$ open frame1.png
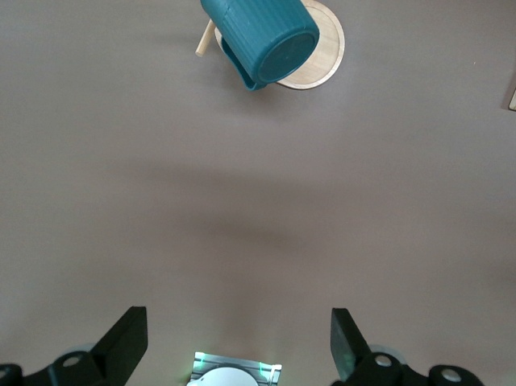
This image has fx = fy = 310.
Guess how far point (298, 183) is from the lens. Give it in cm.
58.0
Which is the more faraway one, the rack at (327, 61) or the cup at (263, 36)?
rack
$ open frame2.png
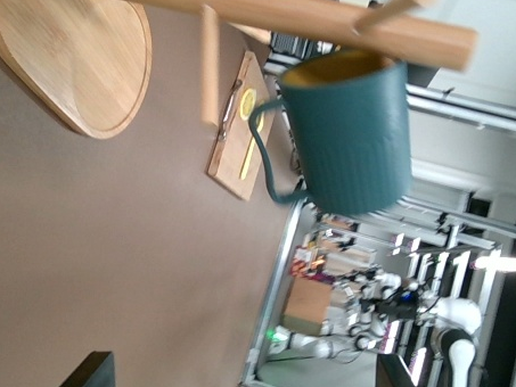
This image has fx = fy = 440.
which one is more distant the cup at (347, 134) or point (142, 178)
point (142, 178)
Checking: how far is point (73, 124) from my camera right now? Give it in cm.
37.7
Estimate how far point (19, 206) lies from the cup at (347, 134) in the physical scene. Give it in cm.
26.0
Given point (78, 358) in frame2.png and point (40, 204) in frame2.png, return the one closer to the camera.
point (40, 204) in frame2.png
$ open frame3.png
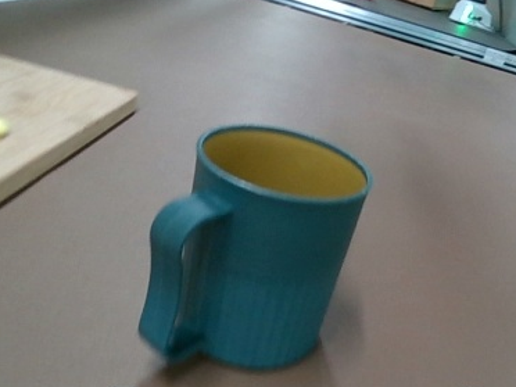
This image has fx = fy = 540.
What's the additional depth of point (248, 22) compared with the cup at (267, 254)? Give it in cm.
89.7
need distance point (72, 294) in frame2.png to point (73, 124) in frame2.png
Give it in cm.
18.5
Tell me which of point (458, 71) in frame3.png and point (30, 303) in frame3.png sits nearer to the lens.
point (30, 303) in frame3.png
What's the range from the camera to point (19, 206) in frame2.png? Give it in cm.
35.2
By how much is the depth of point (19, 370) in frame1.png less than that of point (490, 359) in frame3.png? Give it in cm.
19.2
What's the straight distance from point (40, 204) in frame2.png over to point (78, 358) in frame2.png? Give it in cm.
22.1
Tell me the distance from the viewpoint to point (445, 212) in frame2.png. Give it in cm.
188.6
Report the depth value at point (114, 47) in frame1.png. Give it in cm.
51.7
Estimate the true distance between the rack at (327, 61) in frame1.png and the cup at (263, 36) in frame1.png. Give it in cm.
28.8
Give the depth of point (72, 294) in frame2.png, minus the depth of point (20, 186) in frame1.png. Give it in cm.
-12.1
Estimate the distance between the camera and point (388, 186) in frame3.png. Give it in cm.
49.6
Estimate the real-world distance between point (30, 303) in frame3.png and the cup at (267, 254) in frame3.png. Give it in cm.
12.4
